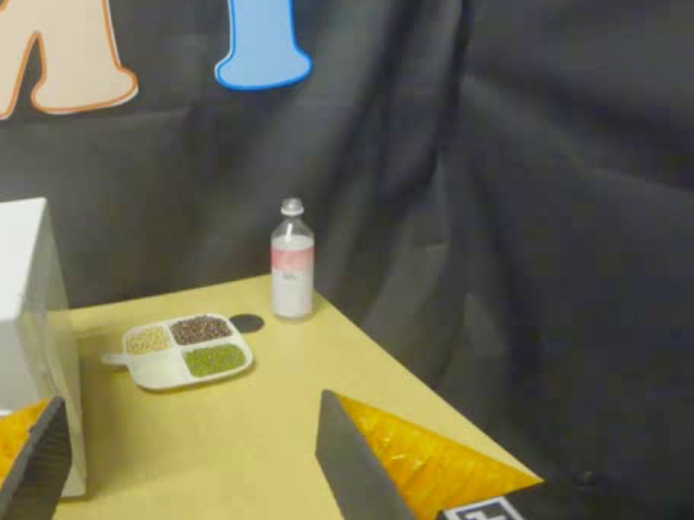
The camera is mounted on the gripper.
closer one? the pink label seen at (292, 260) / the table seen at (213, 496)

table

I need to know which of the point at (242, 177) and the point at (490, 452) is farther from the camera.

point at (242, 177)

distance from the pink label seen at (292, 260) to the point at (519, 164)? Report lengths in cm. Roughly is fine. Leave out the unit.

45

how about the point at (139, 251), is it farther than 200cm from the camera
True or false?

False.

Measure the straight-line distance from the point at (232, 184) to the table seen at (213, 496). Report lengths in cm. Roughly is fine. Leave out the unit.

51

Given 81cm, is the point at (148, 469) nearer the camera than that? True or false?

True.

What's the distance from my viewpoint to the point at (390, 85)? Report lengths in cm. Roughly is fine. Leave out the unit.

79

